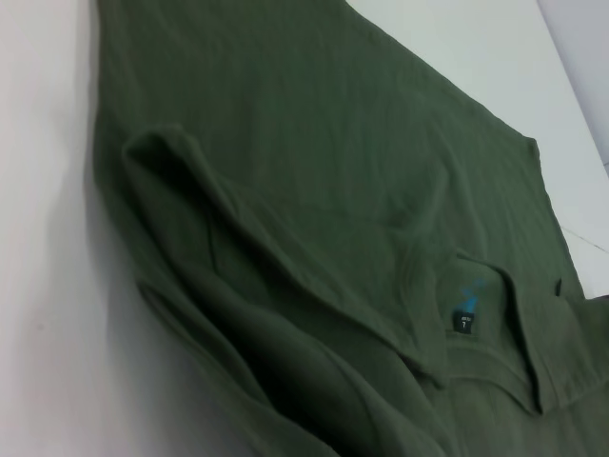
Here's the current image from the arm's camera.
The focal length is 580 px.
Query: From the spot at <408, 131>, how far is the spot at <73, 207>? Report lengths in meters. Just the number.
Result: 0.290
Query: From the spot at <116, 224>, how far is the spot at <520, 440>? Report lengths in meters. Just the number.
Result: 0.288
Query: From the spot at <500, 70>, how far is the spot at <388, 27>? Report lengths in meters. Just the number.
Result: 0.241
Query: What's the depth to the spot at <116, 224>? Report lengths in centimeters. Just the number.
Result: 22.8
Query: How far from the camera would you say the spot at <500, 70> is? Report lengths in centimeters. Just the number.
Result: 68.8
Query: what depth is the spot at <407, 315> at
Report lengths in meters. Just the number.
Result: 0.337
